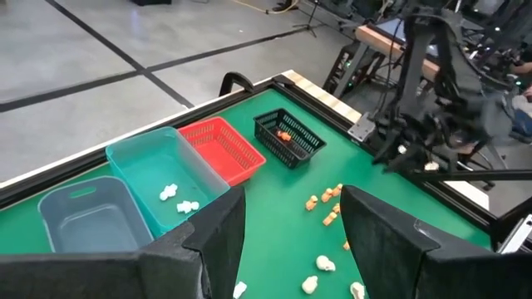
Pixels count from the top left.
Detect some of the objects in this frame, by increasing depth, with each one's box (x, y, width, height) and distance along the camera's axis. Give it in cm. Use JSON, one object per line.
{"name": "gray plastic bin", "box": [38, 177, 115, 75], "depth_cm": 41.1}
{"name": "white toy figure", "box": [302, 276, 16, 19], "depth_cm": 42.7}
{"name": "white toy figure", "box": [176, 201, 16, 12], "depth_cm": 46.2}
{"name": "white toy figure", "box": [316, 255, 20, 17], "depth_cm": 46.3}
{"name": "teal plastic bin", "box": [106, 127, 123, 111], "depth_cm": 50.7}
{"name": "orange toy figure", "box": [306, 195, 12, 16], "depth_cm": 55.0}
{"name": "orange toy figure", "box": [322, 189, 10, 14], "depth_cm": 58.1}
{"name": "red plastic basket", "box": [179, 117, 87, 69], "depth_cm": 59.4}
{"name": "orange toy figure", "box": [277, 130, 14, 11], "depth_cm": 68.0}
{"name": "black plastic basket", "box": [254, 109, 72, 60], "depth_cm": 68.2}

